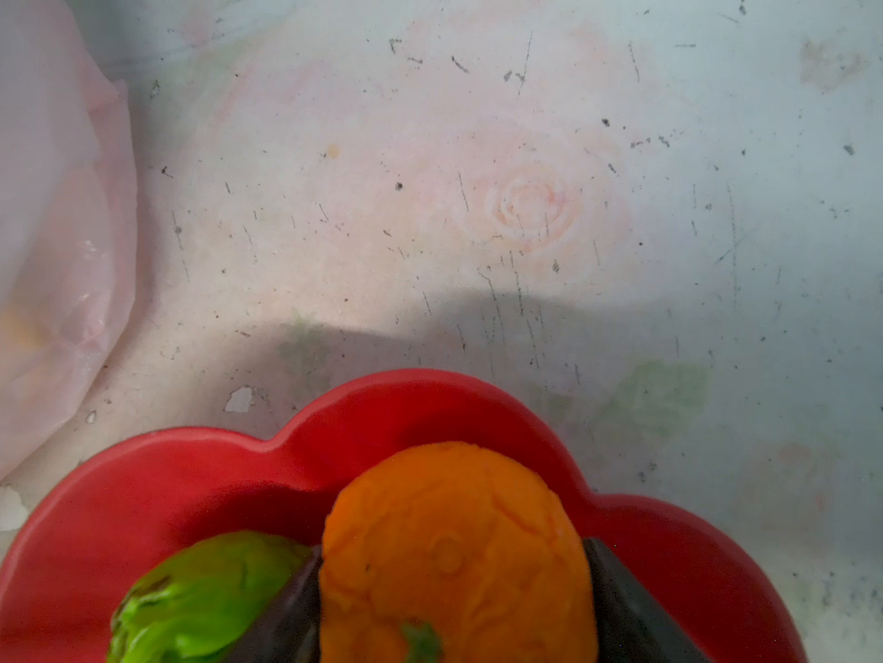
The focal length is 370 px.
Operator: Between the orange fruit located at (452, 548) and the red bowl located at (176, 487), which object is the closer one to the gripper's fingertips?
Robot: the orange fruit
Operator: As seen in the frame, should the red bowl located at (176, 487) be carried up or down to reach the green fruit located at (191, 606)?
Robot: down
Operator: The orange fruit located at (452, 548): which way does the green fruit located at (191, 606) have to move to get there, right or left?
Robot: right
